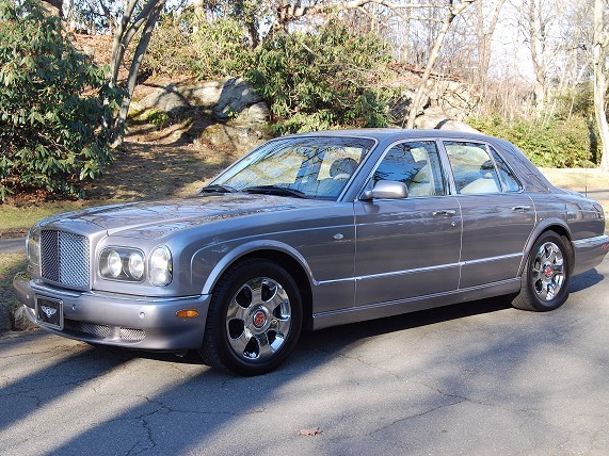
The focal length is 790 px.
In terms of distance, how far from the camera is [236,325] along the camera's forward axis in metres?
5.17

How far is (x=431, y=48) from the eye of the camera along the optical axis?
96.6 ft

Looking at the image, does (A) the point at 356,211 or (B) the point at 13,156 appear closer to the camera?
(A) the point at 356,211

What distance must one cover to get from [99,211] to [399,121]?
808 inches

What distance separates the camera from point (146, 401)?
4.70 meters

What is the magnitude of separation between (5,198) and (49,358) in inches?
339

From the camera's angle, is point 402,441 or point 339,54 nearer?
point 402,441

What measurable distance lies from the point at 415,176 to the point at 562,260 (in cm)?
203

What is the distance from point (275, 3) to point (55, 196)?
32.3 feet

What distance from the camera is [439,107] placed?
28.2m

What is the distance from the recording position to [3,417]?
4.43m

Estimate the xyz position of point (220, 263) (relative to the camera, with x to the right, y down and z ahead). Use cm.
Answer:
(-53, 22, 493)

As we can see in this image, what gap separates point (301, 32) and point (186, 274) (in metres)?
16.7

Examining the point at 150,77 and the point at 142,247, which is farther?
the point at 150,77

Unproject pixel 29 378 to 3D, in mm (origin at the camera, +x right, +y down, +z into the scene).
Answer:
(-1798, 986, 5157)

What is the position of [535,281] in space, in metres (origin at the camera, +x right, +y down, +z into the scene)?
(2.14, 0.50, 7.25)

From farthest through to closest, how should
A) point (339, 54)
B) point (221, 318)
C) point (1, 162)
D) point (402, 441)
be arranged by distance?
point (339, 54) → point (1, 162) → point (221, 318) → point (402, 441)

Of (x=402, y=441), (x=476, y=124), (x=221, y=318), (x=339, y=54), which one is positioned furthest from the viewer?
(x=476, y=124)

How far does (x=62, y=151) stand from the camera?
13.4m

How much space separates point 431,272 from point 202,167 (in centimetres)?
1240

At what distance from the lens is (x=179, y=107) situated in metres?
21.4

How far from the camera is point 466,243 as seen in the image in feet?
21.1

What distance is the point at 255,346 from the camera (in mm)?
5273
